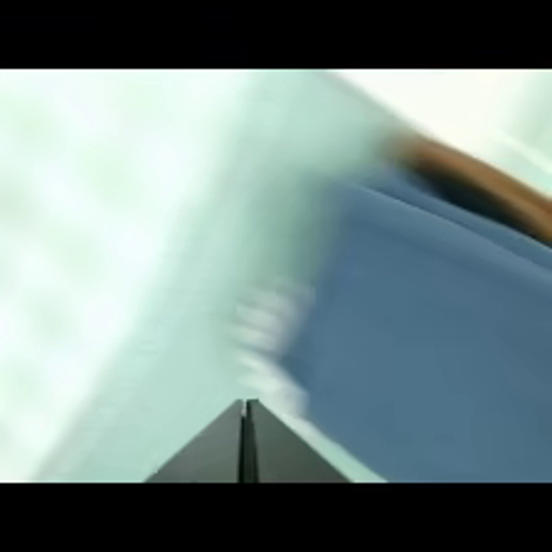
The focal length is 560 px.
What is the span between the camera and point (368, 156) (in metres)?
0.411

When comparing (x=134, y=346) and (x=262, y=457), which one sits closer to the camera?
(x=262, y=457)

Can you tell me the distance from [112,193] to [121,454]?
0.244 meters

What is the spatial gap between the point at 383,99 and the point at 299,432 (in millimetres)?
267

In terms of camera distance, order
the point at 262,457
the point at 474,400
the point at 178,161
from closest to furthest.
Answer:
the point at 262,457 < the point at 474,400 < the point at 178,161

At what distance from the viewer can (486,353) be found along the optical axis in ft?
1.050

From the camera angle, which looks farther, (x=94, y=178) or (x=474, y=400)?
(x=94, y=178)

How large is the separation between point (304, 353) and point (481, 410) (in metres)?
0.130

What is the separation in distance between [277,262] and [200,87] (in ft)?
0.489

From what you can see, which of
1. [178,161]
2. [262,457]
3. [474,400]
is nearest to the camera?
[262,457]

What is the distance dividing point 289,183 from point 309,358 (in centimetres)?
13.5

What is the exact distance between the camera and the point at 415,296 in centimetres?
34.3

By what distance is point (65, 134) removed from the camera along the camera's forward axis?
0.481 metres

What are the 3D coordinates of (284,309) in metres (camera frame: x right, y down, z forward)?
(0.036, 0.002, 0.455)

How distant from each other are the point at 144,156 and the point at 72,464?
0.306 meters

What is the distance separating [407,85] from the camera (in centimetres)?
39.3

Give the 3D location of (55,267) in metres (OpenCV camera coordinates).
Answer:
(-0.169, -0.036, 0.518)

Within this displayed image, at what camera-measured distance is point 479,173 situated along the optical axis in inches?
14.57

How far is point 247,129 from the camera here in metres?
0.437

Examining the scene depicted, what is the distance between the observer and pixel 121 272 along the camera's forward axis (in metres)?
0.497

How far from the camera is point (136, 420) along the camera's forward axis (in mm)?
526

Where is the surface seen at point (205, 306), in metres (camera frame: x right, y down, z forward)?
(-0.029, 0.000, 0.478)

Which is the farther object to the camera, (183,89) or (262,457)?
(183,89)
